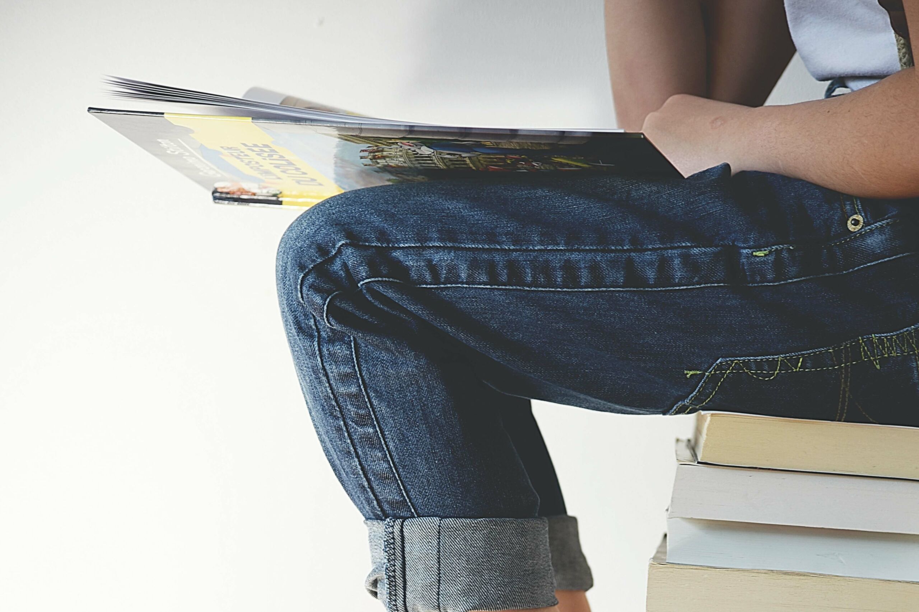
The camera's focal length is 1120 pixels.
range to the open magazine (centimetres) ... 74.4
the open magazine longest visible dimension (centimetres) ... 39.0
